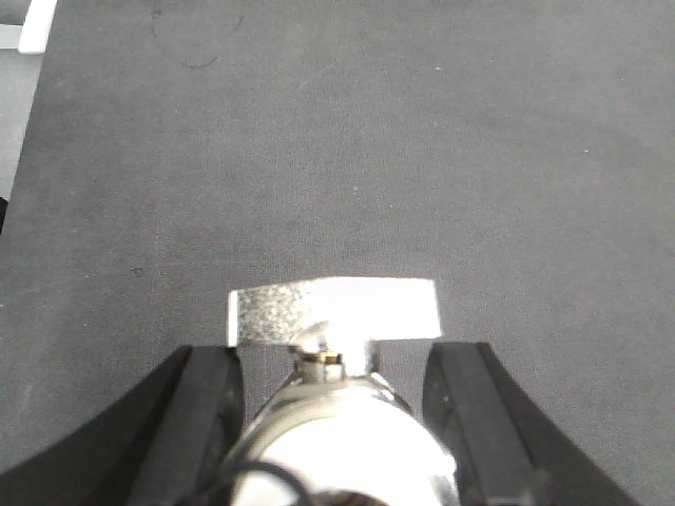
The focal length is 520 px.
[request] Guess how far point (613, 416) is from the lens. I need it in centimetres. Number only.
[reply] 41.4
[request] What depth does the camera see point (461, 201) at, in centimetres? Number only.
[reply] 49.9
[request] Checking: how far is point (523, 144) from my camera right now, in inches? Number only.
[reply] 20.9
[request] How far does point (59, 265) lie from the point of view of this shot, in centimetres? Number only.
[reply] 47.4
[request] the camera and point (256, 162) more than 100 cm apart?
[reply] no
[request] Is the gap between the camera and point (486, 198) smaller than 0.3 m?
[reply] no
